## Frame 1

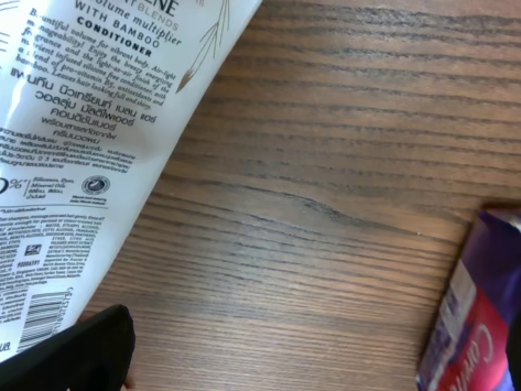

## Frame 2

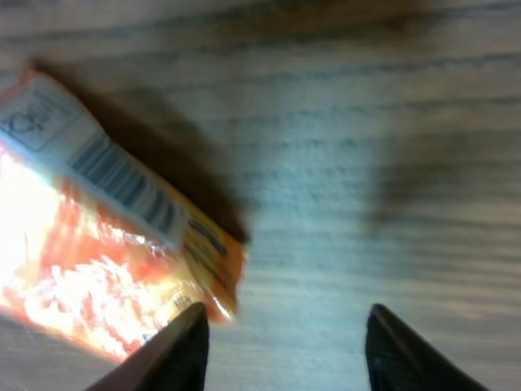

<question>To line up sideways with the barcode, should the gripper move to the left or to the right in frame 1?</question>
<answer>left</answer>
